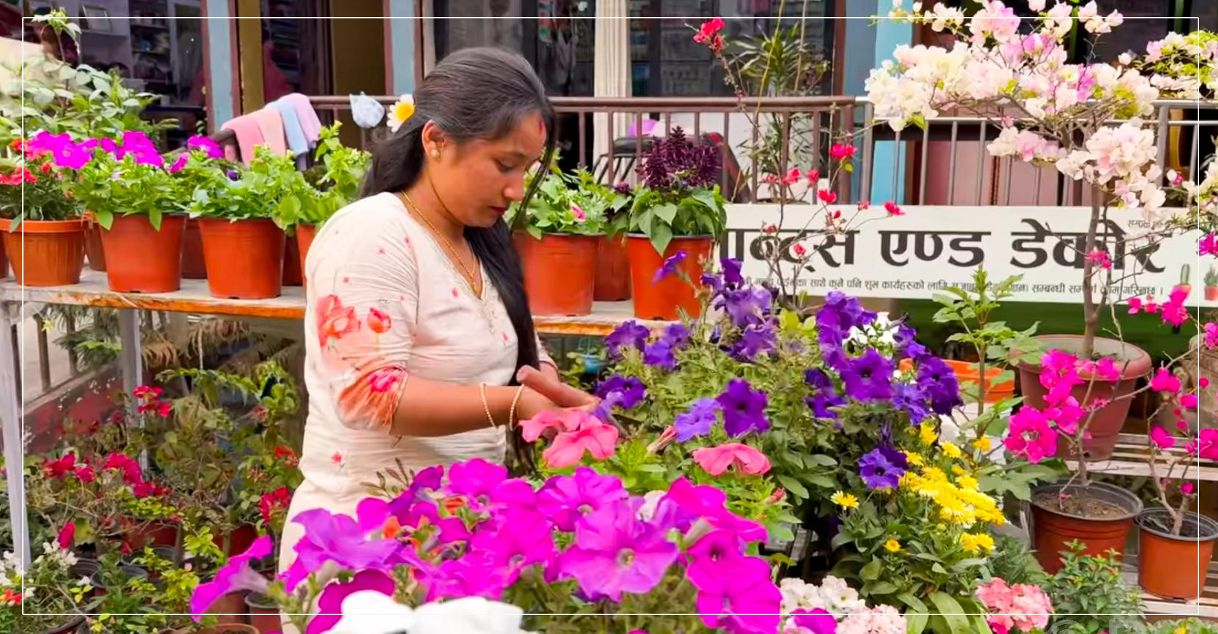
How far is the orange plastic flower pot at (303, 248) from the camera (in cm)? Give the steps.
Edge pixels: (303, 224), (303, 286)
Real size ≈ 15.8 cm
Size in pixels = 286 − 224 = 62 px
Focal length ≈ 920 px
Depth = focal length × real size / size in pixels = 920 × 15.8 / 62 = 234.5 cm
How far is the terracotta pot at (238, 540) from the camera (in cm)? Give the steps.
Edge pixels: (216, 544), (256, 530)
Real size ≈ 12.5 cm
Size in pixels = √((256 − 216)² + (544 − 530)²) = 42 px
Depth = focal length × real size / size in pixels = 920 × 12.5 / 42 = 273.8 cm
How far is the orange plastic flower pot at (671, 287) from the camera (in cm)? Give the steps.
Edge pixels: (626, 247), (712, 247)
Real size ≈ 20.5 cm
Size in pixels = 712 − 626 = 86 px
Depth = focal length × real size / size in pixels = 920 × 20.5 / 86 = 219.3 cm
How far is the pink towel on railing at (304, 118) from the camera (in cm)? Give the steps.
Edge pixels: (283, 96), (316, 141)
Real size ≈ 16.9 cm
Size in pixels = √((316 − 283)² + (141 − 96)²) = 56 px
Depth = focal length × real size / size in pixels = 920 × 16.9 / 56 = 277.6 cm
